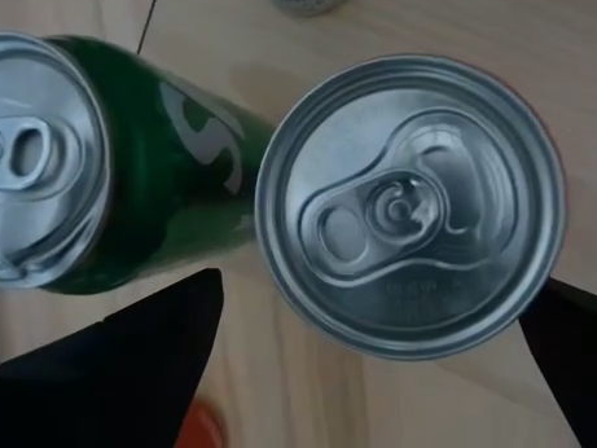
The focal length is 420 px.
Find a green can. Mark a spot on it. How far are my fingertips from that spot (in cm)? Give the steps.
Where the fingertips would meet: at (374, 292), depth ≈ 11.0 cm
Green can: at (92, 161), depth ≈ 8.5 cm
Ahead = object depth - fingertip depth = 8.5 - 11.0 = -2.5 cm
Right of the fingertips ≈ -6.0 cm
Down from the fingertips ≈ -3.1 cm
Total distance = √(ahead² + right² + down²) = √((-2.5)² + (-6.0)² + (-3.1)²) = 7.2 cm
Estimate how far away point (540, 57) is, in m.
0.178
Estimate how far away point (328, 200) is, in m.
0.077
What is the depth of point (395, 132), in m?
0.075
